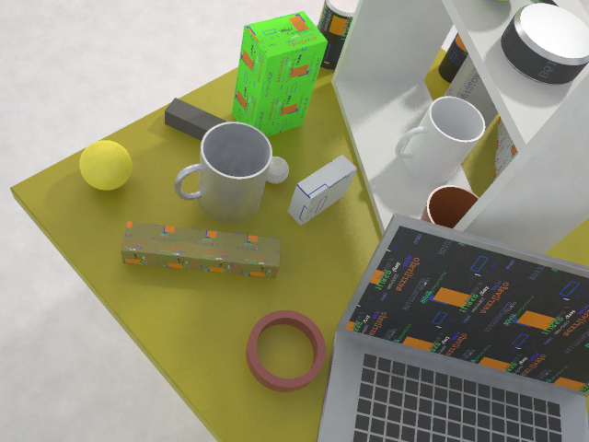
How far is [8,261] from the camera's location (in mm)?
1355

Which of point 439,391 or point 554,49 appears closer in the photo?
point 554,49

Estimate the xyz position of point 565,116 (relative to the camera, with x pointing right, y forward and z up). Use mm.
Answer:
(220, 448, 85)

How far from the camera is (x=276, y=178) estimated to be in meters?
0.792

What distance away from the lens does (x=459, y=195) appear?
0.776 metres

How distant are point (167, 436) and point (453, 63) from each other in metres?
0.974

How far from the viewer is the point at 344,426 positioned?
646 millimetres

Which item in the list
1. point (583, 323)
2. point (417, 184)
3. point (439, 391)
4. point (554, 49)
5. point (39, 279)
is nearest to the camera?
point (554, 49)

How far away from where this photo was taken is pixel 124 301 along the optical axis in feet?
2.245

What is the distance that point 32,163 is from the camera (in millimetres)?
1506

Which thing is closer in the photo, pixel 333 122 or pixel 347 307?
pixel 347 307

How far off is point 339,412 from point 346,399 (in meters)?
0.018

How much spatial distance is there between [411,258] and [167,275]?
1.032 feet

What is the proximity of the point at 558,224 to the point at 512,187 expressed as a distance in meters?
0.152

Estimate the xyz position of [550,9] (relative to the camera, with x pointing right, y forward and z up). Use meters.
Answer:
(0.256, 0.551, 0.211)

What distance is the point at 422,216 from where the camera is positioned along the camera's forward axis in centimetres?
76.0

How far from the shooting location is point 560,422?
27.56 inches
